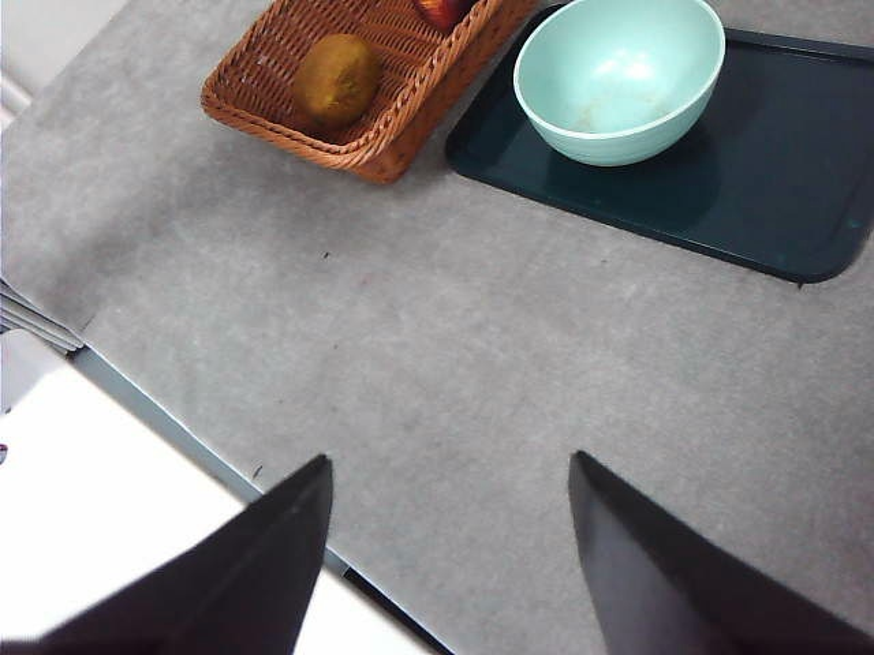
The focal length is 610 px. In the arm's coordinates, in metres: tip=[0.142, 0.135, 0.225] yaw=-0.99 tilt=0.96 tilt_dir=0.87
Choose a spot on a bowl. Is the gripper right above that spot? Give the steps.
Bowl: pixel (615, 75)
Going straight down, the gripper lands at: (608, 599)
Gap right in the image ≈ 0.047 m
Gap up in the image ≈ 0.325 m
Image right, in the arm's axes = (cos(yaw), sin(yaw)) = (cos(-0.99), sin(-0.99)) = (0.549, -0.836)
Image up, in the arm's axes = (-sin(yaw), cos(yaw)) = (0.836, 0.549)
Move = gap right × image right + gap up × image up = 0.047 × (0.549, -0.836) + 0.325 × (0.836, 0.549) = (0.298, 0.139) m
Goal = tip + move = (0.142, 0.135) + (0.298, 0.139) = (0.440, 0.274) m
Distance to move = √(0.298² + 0.139²) = 0.329 m
Lined up (within 0.02 m)? 0.329 ≥ 0.02, so no
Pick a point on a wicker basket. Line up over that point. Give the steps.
Wicker basket: pixel (429, 67)
Going straight down, the gripper lands at: (608, 599)
Gap right in the image ≈ -0.067 m
Gap up in the image ≈ 0.318 m
Image right, in the arm's axes = (cos(yaw), sin(yaw)) = (cos(-0.99), sin(-0.99)) = (0.549, -0.836)
Image up, in the arm's axes = (-sin(yaw), cos(yaw)) = (0.836, 0.549)
Move = gap right × image right + gap up × image up = -0.067 × (0.549, -0.836) + 0.318 × (0.836, 0.549) = (0.229, 0.231) m
Goal = tip + move = (0.142, 0.135) + (0.229, 0.231) = (0.371, 0.366) m
Distance to move = √(0.229² + 0.231²) = 0.325 m
Lined up before moving (within 0.02 m)? 0.325 ≥ 0.02, so no
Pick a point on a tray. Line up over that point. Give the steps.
Tray: pixel (766, 190)
Going straight down, the gripper lands at: (608, 599)
Gap right in the image ≈ 0.116 m
Gap up in the image ≈ 0.211 m
Image right, in the arm's axes = (cos(yaw), sin(yaw)) = (cos(-0.99), sin(-0.99)) = (0.549, -0.836)
Image up, in the arm's axes = (-sin(yaw), cos(yaw)) = (0.836, 0.549)
Move = gap right × image right + gap up × image up = 0.116 × (0.549, -0.836) + 0.211 × (0.836, 0.549) = (0.240, 0.019) m
Goal = tip + move = (0.142, 0.135) + (0.240, 0.019) = (0.382, 0.154) m
Distance to move = √(0.240² + 0.019²) = 0.241 m
Lined up before moving (within 0.02 m)? 0.241 ≥ 0.02, so no
